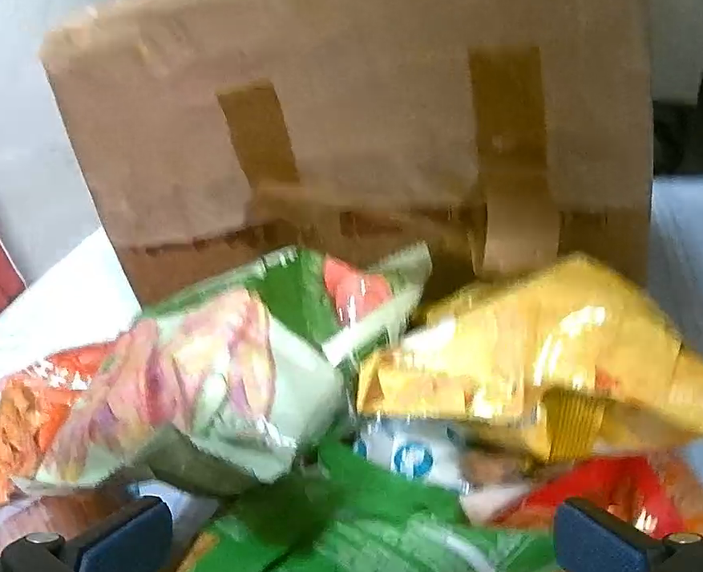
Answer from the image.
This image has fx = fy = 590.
The estimated depth of pixel (464, 66) from the camera is 21.6 cm.
Judging by eye, pixel (636, 326) is 17.7 cm from the camera.
Looking at pixel (124, 79) and pixel (449, 81), what sits nearer the lens is pixel (449, 81).
For pixel (552, 46) versus pixel (47, 227), closer to the camera is pixel (552, 46).
Pixel (449, 81) lies at a distance from pixel (124, 79) of about 14.9 cm.
The direct distance between pixel (636, 326) and pixel (464, 66) works out to 11.5 cm.
